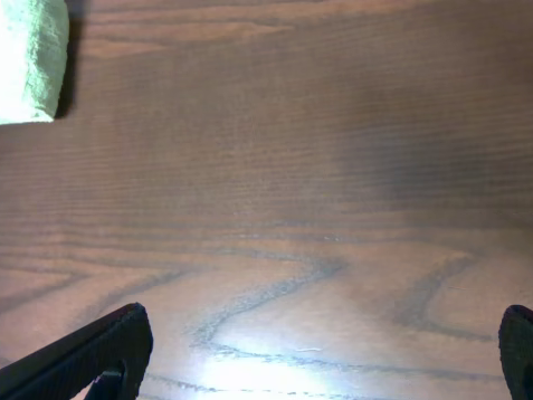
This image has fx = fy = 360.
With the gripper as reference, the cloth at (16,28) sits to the left.
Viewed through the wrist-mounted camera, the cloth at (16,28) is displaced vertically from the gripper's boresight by 76 millimetres up.
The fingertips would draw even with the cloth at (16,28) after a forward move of 224 millimetres.
